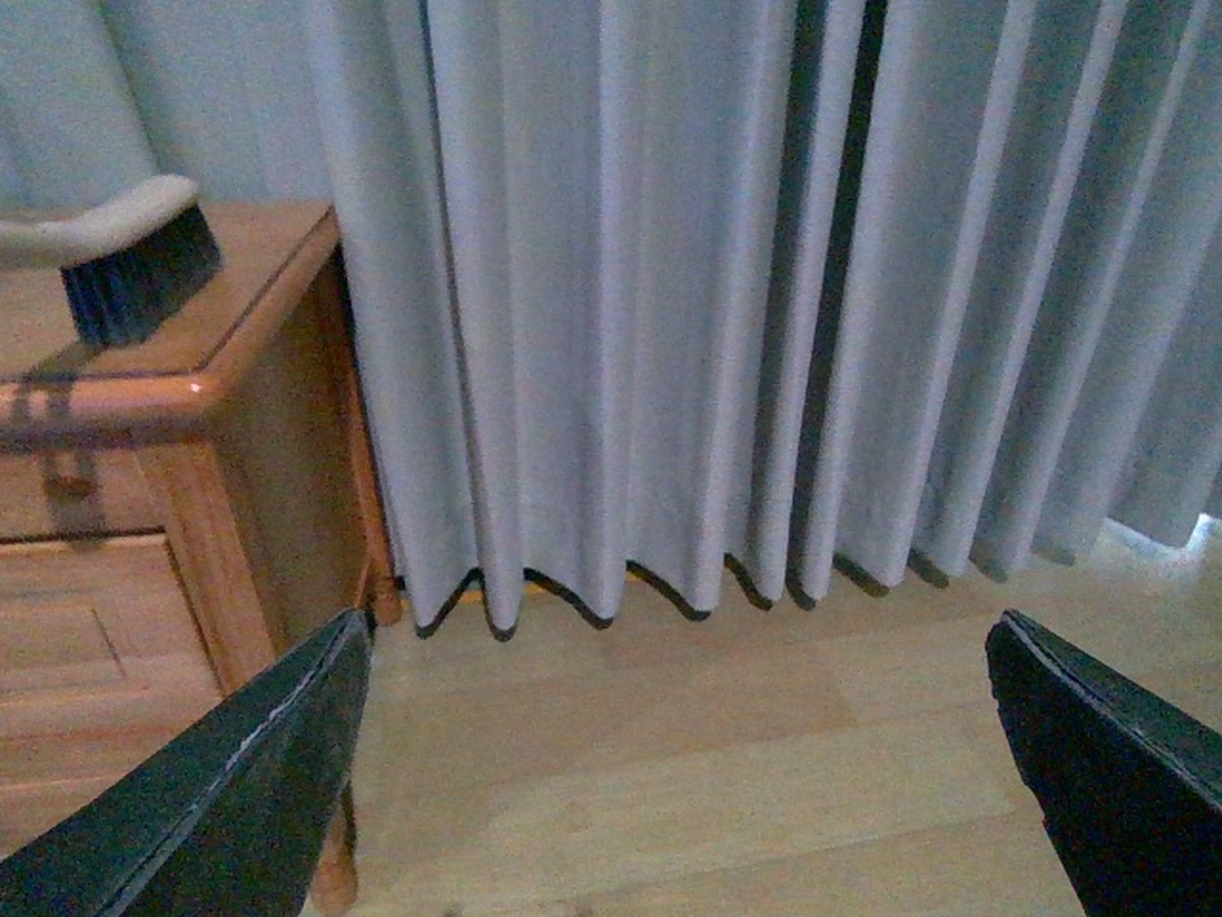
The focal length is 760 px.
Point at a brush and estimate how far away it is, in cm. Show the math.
Pixel: (138, 253)
Edge pixels: (96, 209), (133, 342)
Apparent size = √((133 - 96)² + (342 - 209)²) = 138 px
Real size ≈ 7.5 cm
Depth = focal length × real size / apparent size = 760 × 7.5 / 138 = 41.3 cm
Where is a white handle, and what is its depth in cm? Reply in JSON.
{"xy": [142, 201], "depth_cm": 45.8}
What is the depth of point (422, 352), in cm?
76.9
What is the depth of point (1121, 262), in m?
0.79
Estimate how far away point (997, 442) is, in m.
0.91
